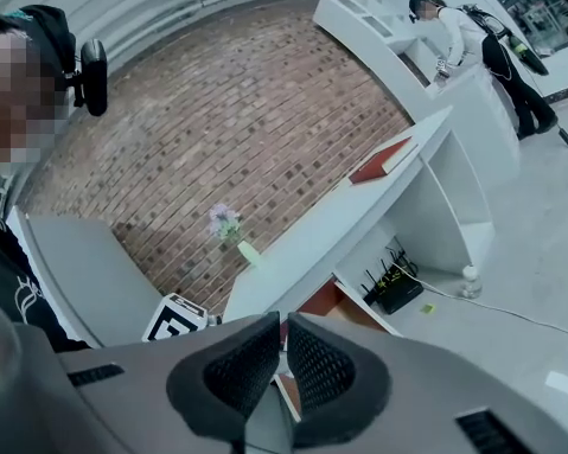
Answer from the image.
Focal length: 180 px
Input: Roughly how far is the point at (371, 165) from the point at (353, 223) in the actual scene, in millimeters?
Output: roughly 302 millimeters
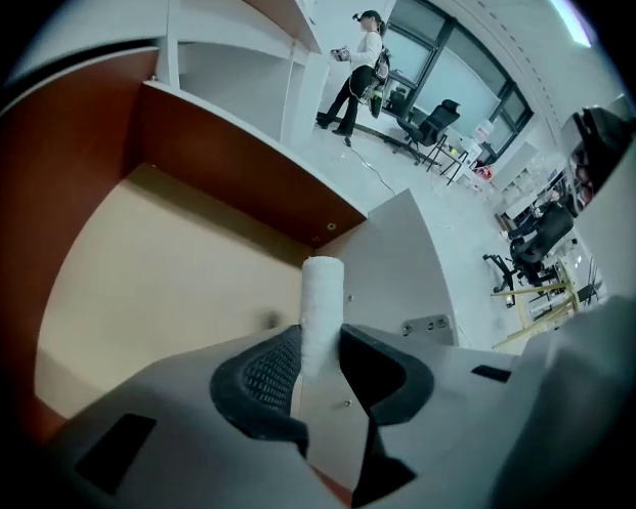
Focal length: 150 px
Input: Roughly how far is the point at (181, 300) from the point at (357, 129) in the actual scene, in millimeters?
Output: roughly 3076 millimeters
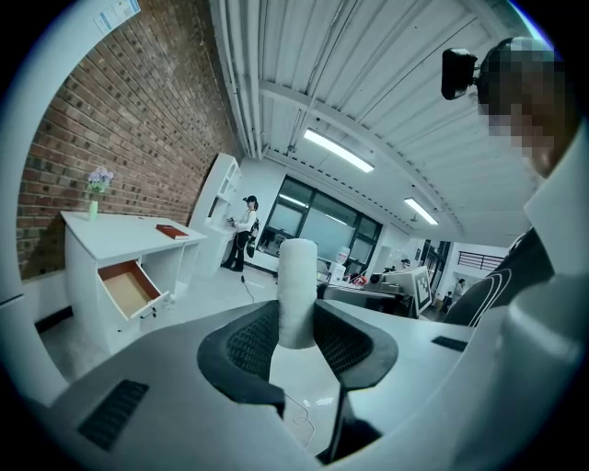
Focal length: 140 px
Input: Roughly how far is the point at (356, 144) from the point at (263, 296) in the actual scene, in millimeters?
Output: roughly 3158 millimeters
